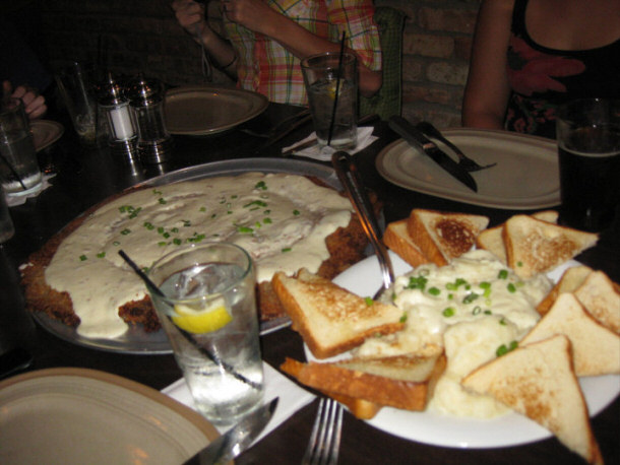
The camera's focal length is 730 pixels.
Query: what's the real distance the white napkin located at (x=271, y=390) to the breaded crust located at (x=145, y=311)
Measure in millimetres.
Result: 168 mm
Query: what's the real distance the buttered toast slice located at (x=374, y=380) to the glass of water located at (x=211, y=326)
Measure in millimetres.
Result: 137 mm
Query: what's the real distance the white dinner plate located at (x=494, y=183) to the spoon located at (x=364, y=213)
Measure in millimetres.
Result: 207 mm
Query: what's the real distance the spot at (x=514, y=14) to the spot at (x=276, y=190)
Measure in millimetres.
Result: 546 mm
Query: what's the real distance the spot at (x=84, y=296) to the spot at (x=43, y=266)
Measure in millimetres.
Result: 105 mm
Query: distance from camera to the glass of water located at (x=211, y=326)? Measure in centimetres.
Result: 58.5 cm
